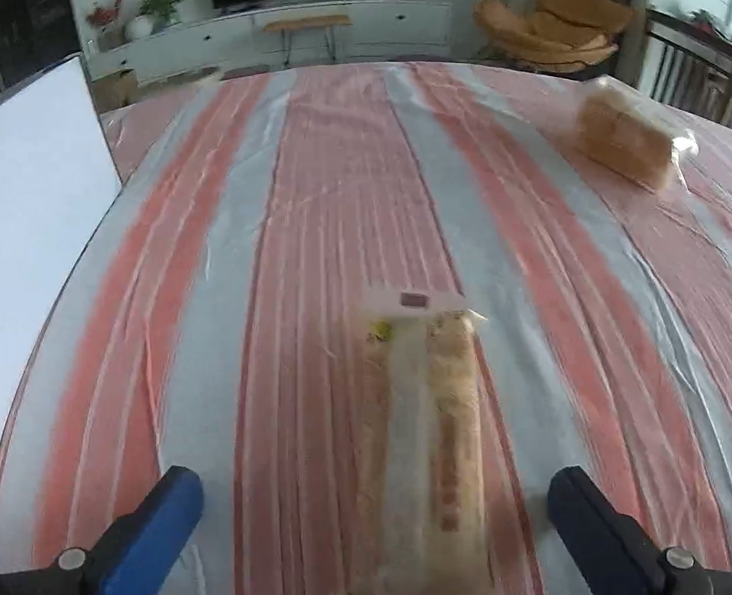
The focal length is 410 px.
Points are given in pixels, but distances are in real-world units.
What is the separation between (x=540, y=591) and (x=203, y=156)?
29.6 cm

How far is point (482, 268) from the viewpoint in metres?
0.170

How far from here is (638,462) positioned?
10.7cm

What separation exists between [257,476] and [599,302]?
15.1 centimetres

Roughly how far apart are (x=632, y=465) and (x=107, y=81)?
279.6cm

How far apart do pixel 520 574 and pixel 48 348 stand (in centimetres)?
20.7

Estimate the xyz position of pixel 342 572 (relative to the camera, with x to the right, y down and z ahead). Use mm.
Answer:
(-7, 73, 91)

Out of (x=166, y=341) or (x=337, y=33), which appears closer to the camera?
(x=166, y=341)

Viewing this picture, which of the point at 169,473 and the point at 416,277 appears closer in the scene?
the point at 169,473

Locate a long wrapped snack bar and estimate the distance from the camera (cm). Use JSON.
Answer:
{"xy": [423, 460], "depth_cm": 10.0}

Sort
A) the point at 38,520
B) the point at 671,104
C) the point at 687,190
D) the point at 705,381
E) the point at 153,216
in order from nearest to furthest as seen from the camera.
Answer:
the point at 38,520 < the point at 705,381 < the point at 153,216 < the point at 687,190 < the point at 671,104

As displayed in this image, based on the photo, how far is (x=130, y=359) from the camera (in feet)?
0.462

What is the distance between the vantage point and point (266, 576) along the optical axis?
9.0 centimetres

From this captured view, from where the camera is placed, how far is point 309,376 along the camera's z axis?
13.5cm

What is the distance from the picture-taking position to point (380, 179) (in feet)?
0.722

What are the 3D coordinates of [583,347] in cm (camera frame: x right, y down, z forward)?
(8.3, 1.7, 14.1)

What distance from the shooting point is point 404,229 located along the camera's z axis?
188 millimetres

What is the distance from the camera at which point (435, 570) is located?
0.088 m
